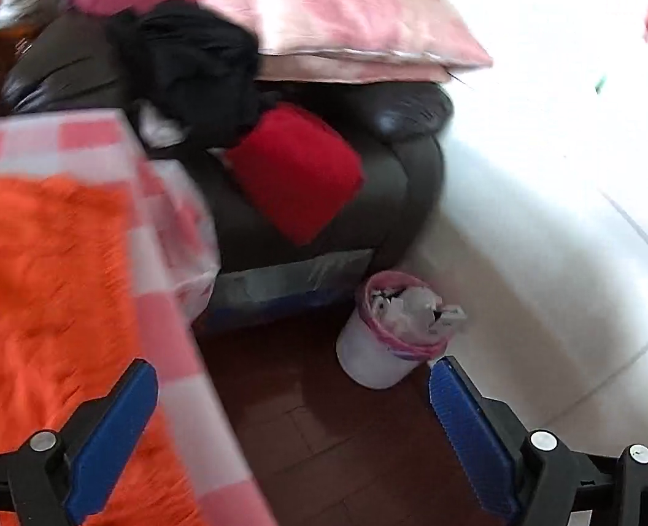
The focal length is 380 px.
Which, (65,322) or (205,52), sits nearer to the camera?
(65,322)

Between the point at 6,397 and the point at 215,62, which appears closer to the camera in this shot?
the point at 6,397

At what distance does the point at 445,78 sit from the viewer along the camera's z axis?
0.795m

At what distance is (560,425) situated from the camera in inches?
27.84

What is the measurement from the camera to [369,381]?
904 millimetres

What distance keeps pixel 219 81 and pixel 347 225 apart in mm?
356

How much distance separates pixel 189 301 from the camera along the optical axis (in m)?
0.505

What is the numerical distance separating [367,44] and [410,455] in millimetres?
896

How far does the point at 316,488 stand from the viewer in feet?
2.276

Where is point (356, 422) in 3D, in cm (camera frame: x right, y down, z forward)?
(8.1, 37.8, 84.8)

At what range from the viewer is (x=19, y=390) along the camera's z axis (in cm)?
11.8

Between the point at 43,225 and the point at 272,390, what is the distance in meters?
0.725

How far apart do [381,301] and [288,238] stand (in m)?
0.332

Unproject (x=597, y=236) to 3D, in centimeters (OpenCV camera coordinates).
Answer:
(54.8, -5.3, 61.1)

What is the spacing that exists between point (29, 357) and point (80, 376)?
0.089 ft

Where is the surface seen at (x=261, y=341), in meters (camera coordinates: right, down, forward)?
(-0.153, 0.193, 0.912)

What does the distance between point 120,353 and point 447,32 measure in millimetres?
779

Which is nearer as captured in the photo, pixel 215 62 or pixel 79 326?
pixel 79 326

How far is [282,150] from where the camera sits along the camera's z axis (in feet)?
1.650

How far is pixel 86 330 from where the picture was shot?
0.506 ft

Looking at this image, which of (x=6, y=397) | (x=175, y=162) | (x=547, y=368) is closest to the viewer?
(x=6, y=397)

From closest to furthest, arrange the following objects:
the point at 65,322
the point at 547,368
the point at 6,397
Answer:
the point at 6,397 → the point at 65,322 → the point at 547,368

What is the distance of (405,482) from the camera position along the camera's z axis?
772 millimetres
